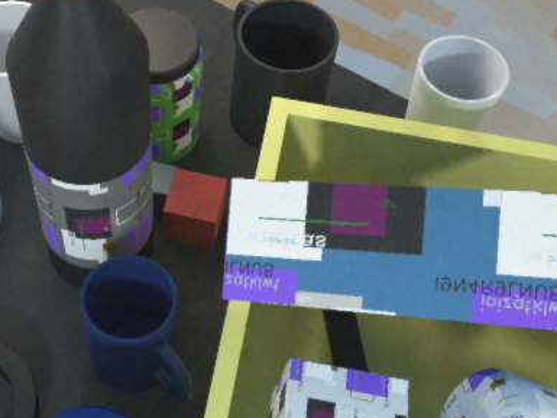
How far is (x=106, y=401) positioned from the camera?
0.64 metres

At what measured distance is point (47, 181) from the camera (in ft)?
1.86

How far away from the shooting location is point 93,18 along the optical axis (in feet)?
1.55

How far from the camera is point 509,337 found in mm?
707

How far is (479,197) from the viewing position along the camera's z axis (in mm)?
431

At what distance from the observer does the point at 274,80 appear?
0.70 m

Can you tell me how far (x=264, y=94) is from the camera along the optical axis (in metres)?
0.72

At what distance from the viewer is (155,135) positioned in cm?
71.9
